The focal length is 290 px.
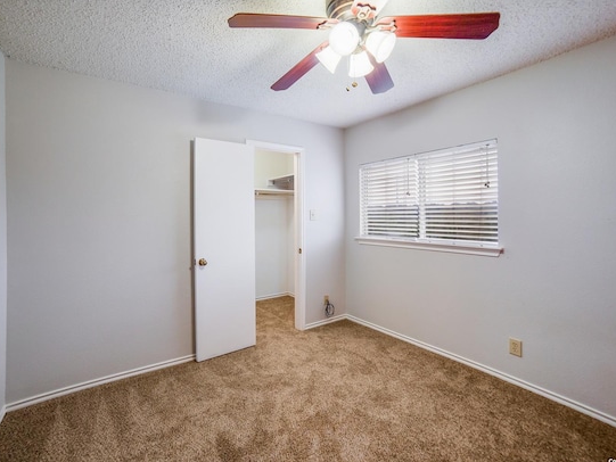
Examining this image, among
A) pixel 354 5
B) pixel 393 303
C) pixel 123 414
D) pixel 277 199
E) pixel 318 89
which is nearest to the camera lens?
pixel 354 5

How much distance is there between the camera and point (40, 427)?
173 cm

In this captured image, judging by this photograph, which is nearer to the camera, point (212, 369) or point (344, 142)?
point (212, 369)

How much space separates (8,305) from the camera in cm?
186

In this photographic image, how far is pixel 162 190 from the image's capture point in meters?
2.43

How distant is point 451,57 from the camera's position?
2.03 meters

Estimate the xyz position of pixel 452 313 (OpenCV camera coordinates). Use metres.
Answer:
(1.30, 0.74, 2.68)

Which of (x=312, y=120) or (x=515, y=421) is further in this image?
(x=312, y=120)

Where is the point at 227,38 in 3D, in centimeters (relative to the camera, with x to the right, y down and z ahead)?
(-51, -120, 173)

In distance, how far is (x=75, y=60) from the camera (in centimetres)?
190

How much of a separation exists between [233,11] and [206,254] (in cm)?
186

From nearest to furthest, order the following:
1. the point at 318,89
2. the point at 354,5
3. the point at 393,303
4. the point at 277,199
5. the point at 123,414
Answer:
1. the point at 354,5
2. the point at 123,414
3. the point at 318,89
4. the point at 393,303
5. the point at 277,199

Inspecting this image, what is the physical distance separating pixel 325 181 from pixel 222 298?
71.3 inches

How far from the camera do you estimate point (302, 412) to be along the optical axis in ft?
6.34

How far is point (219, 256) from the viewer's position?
8.80ft

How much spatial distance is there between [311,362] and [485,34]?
2536 mm

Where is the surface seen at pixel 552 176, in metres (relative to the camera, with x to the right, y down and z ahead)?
(1.71, -0.38, 2.11)

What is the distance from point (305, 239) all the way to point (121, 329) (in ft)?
6.46

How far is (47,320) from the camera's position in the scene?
198 cm

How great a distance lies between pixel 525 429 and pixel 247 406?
68.2 inches

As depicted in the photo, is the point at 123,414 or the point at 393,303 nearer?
the point at 123,414

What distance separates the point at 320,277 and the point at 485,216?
1806 millimetres

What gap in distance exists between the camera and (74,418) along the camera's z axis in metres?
1.81
